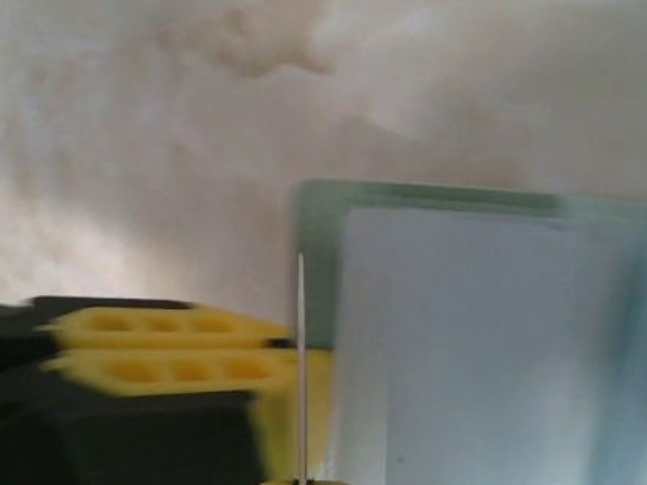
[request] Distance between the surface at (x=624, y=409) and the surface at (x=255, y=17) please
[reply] 14.0 cm
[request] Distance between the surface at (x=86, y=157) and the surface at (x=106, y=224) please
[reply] 3.0 cm
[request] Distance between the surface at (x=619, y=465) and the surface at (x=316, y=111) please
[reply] 11.2 cm
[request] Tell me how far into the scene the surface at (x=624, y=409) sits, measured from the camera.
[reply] 12.3 cm
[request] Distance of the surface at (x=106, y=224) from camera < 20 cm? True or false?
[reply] false
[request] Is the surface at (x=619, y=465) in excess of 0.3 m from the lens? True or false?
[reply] false
